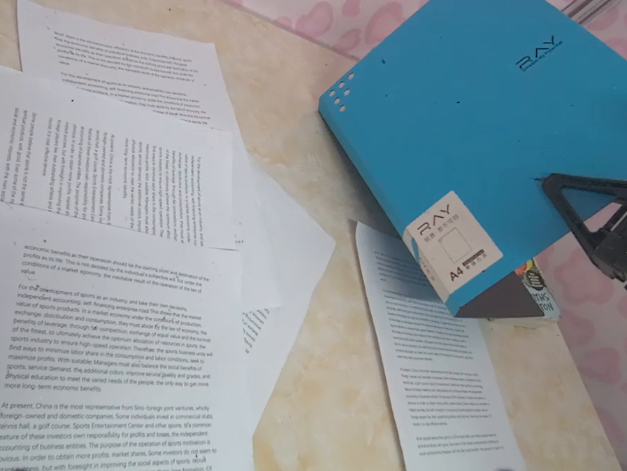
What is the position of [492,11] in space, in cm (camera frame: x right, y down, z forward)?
(18.5, -22.2, 52.3)

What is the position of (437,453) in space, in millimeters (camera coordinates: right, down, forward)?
(119, 203, 490)

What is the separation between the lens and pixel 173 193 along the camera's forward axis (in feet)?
1.339

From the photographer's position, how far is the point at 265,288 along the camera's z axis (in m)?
0.431

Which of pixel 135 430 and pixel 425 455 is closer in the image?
pixel 135 430

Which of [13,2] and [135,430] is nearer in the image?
[135,430]

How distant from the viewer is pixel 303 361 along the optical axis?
42.7 centimetres

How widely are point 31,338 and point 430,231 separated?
1.219ft

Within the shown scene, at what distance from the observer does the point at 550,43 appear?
0.484 meters

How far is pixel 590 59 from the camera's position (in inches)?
18.25

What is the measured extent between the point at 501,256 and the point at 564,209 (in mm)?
64

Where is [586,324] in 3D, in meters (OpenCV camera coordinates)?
(0.438, 0.136, 0.833)

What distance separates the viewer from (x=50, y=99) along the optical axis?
0.369 meters

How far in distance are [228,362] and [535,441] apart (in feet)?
1.419

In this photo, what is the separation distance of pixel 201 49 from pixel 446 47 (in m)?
0.273

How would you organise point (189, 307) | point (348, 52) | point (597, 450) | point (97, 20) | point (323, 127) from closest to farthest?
point (189, 307), point (97, 20), point (323, 127), point (597, 450), point (348, 52)

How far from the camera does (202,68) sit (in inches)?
19.97

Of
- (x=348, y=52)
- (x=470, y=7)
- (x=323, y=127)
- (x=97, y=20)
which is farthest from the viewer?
(x=348, y=52)

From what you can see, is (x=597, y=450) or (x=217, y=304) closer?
(x=217, y=304)

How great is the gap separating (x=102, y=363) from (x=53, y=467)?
6.5 cm

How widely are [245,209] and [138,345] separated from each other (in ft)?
0.559

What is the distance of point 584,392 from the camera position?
0.752 m

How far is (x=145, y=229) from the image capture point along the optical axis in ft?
1.225
